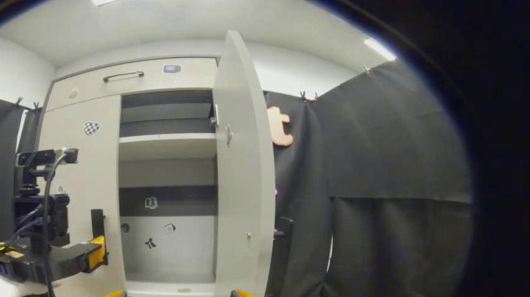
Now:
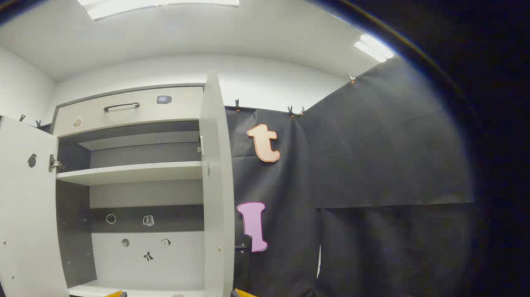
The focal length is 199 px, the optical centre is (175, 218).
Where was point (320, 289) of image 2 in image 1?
[329, 283]
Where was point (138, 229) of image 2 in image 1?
[139, 212]
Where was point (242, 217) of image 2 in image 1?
hidden
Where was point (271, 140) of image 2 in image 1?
[284, 123]
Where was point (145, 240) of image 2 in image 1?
[147, 225]
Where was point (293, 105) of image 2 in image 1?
[306, 91]
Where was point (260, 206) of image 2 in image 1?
[274, 190]
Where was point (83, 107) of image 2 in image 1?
[80, 79]
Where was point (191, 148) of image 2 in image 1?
[200, 123]
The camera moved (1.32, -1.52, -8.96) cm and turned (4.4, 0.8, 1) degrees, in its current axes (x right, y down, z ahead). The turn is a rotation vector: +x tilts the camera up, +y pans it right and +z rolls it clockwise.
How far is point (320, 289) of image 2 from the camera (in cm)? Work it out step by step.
Match in image 1: (329, 283)
Lens distortion: too large to triangulate
Depth by eye ≈ 99.6 cm
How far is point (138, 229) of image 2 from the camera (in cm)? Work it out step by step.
Match in image 1: (139, 212)
Lens distortion: small
Without the rotation = (139, 212) rotated by (-4.4, -0.8, -1) degrees = (136, 228)
Parallax in x = 136 − 138 = -2 px, too small to triangulate
Depth by eye ≈ 90.9 cm
